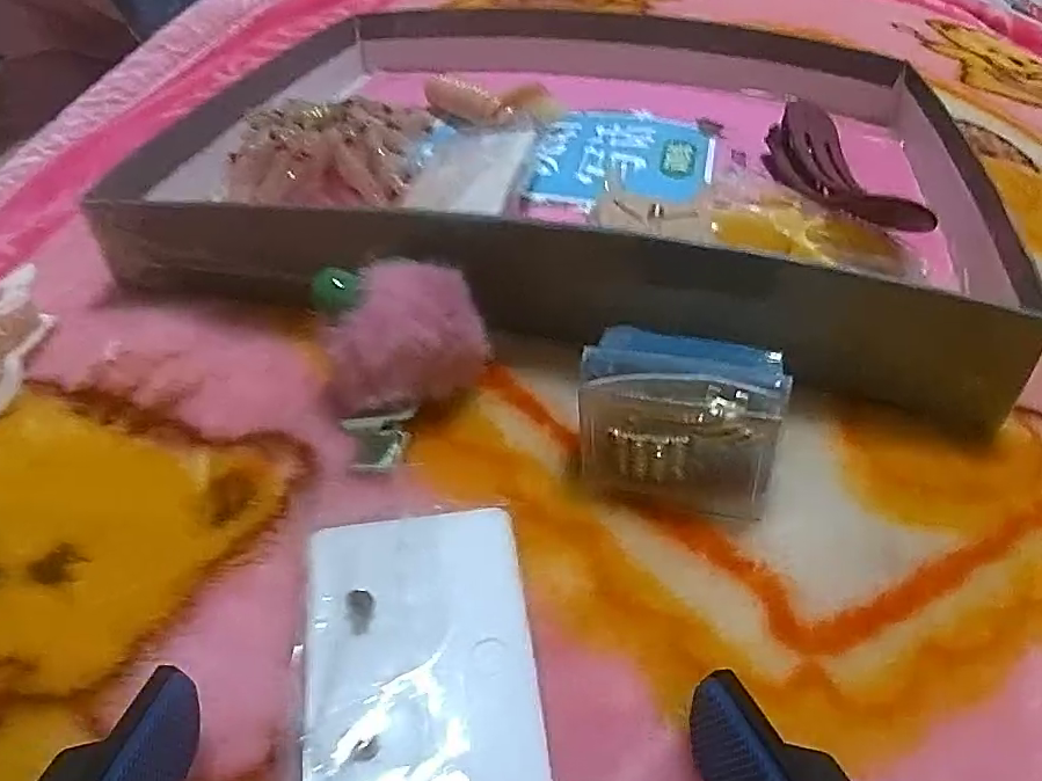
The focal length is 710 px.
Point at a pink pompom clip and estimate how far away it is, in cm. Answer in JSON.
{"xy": [415, 340], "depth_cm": 15.5}
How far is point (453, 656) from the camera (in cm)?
11.9
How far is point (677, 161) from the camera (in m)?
0.241
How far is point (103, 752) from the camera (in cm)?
8.8
